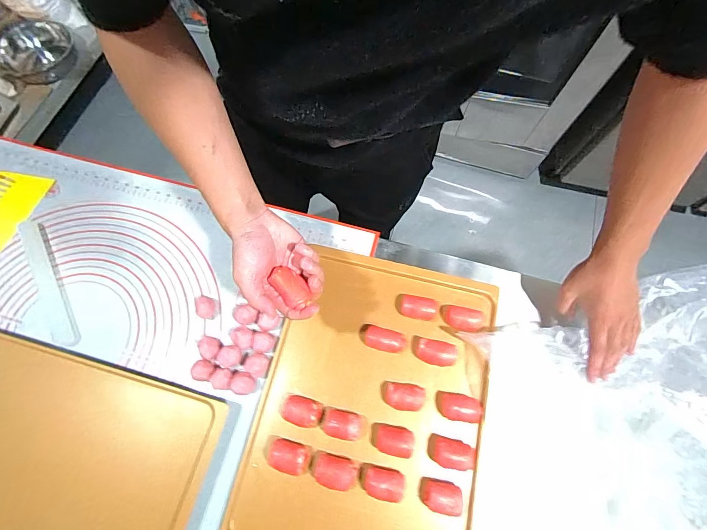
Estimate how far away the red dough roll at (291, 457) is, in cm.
46.7
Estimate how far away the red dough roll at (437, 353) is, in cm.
51.3
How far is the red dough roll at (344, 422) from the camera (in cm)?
47.9
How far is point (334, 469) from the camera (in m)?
0.448
